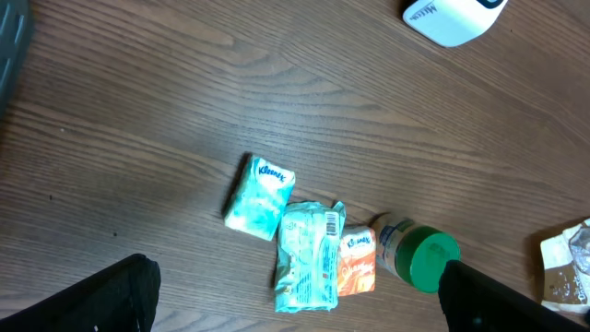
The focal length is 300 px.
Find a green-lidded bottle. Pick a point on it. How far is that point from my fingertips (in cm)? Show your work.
Where the fingertips would meet: pixel (292, 272), depth ≈ 9.5 cm
Green-lidded bottle: pixel (417, 249), depth ≈ 30.0 cm
Ahead = object depth - fingertip depth = 30.0 - 9.5 = 20.5 cm
Right of the fingertips ≈ 12.3 cm
Down from the fingertips ≈ 5.0 cm
Straight-line distance = √(ahead² + right² + down²) = √(20.5² + 12.3² + 5.0²) = 24.4 cm
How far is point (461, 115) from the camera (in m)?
0.407
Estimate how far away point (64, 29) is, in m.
0.252
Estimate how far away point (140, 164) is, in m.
0.283
